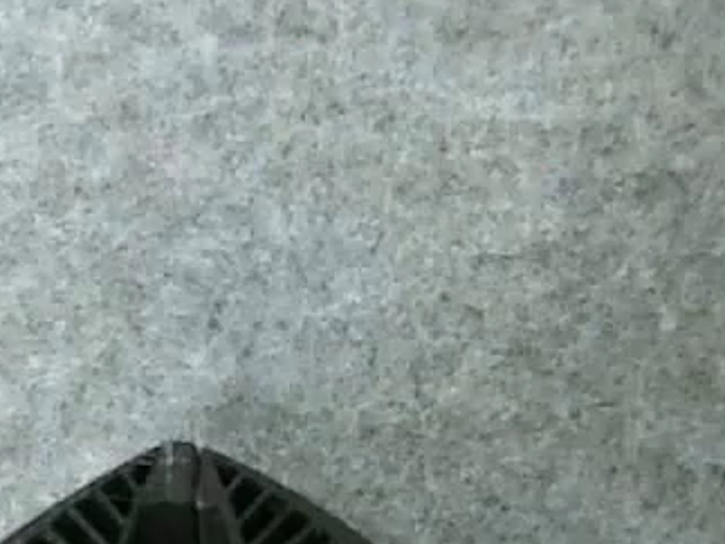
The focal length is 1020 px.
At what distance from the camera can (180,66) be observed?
139 mm

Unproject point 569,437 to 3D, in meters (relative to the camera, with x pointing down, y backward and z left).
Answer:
(0.021, -0.136, -0.026)

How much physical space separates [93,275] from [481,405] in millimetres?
54

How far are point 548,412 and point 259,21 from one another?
0.213ft

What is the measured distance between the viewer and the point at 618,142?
0.141 m

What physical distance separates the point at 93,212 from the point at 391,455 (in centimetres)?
5.2

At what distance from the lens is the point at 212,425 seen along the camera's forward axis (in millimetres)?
134

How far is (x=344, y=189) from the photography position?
0.138m

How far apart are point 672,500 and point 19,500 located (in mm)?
84

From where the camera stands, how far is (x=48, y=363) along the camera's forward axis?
134 millimetres

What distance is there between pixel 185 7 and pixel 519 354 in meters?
0.065

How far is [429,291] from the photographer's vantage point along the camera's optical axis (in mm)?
137

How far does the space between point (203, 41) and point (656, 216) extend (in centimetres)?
6.5

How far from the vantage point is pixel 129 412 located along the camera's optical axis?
13.3 cm

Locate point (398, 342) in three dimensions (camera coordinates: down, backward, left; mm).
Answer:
(9, -136, -5)

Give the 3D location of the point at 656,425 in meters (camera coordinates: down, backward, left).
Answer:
(0.020, -0.137, -0.037)

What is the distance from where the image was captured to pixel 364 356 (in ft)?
0.445

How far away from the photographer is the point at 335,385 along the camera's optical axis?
135 millimetres
